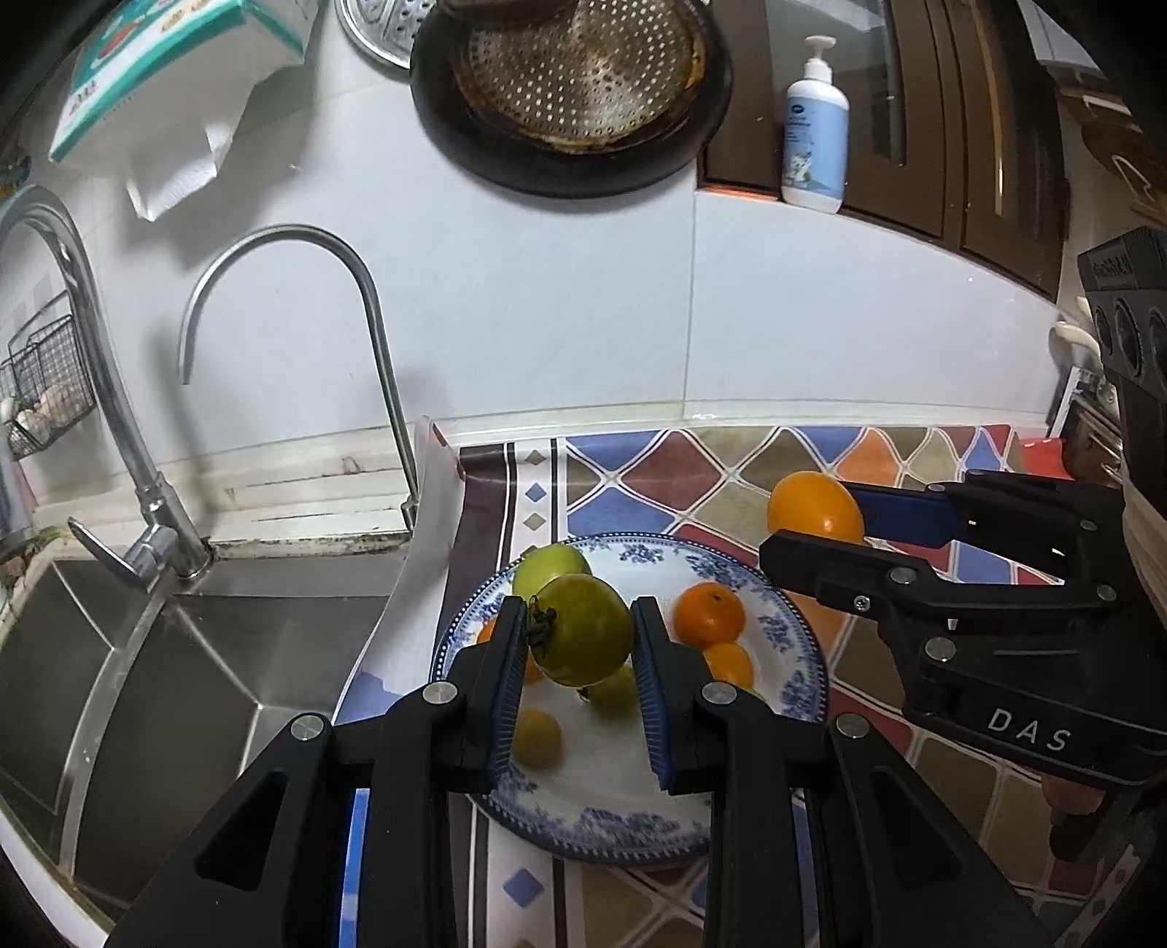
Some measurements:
Along the image's vertical axis, the blue-patterned white plate at (602,808) is displaced from the green tomato at (581,633) in this direction: down.
In the frame, the green tomato at (581,633) relative to the soap bottle is on the left.
The soap bottle is the target; the vertical direction the blue-patterned white plate at (602,808) needs to travel in the image is up.
compared to the soap bottle, the blue-patterned white plate at (602,808) is more to the left in this shot.
the depth move for the green tomato at (581,633) to reach the soap bottle, relative to the camera, is farther
